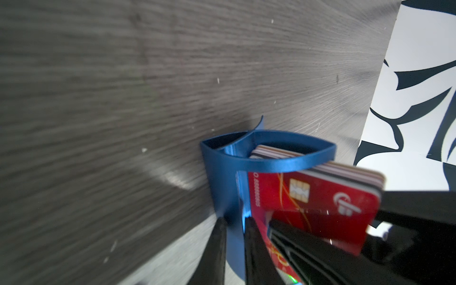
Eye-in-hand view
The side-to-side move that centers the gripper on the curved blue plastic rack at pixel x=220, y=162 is 0.4 cm left.
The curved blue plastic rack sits 7.5 cm from the camera.
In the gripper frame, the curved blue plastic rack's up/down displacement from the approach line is 4.4 cm up.
